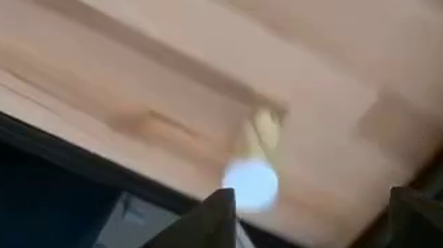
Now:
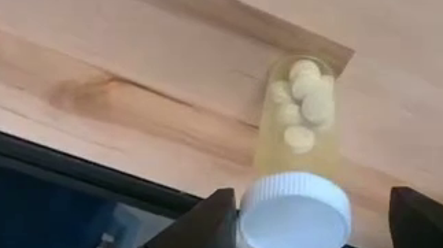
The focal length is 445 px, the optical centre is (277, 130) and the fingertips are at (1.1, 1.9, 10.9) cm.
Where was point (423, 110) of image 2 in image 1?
[330, 145]
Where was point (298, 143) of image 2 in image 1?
[258, 164]
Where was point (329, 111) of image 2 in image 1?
[276, 142]
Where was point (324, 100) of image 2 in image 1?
[273, 135]
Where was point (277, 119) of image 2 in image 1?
[246, 146]
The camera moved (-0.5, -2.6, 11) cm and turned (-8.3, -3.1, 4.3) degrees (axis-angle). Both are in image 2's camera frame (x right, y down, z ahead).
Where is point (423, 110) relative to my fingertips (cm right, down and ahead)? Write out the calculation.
Same point in image 1: (330, 145)
Lens distortion: small
Without the rotation = (330, 145) rotated by (8.3, 3.1, -4.3) degrees = (354, 75)
Parallax in x = 354 - 423 = -69 px
Pixels from centre = 354 - 277 = 77 px
Depth = (focal length × move right - pixels from centre × move ahead) / parallax = (445 × (-0.5) - 77 × 11) / (-69) = (-222.5 - 847) / (-69) = -1069.5 / (-69) = 15.5 cm
Right of the camera = (x - centre x) × depth / focal length = (423 - 277) × 15.5 / 445 = 5.1 cm
Down from the camera = (y - centre y) × depth / focal length = (110 - 130) × 15.5 / 445 = -0.7 cm
From the fingertips = (right, down, depth) - fingertips = (5.1, -0.7, 15.5) - (1.1, 1.9, 10.9) = (4.0, -2.6, 4.6) cm
Between the fingers? no
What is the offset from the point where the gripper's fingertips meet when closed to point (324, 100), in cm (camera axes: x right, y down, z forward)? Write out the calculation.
Same point in image 1: (273, 135)
Lens distortion: small, but the shift is too small to rely on once the turn is undone
Estimated depth ≈ 13.0 cm
Right of the camera = (x - centre x) × depth / focal length = (324 - 277) × 13.0 / 445 = 1.4 cm
Down from the camera = (y - centre y) × depth / focal length = (100 - 130) × 13.0 / 445 = -0.9 cm
From the fingertips = (right, down, depth) - fingertips = (1.4, -0.9, 13.0) - (1.1, 1.9, 10.9) = (0.3, -2.8, 2.1) cm
Between the fingers? no
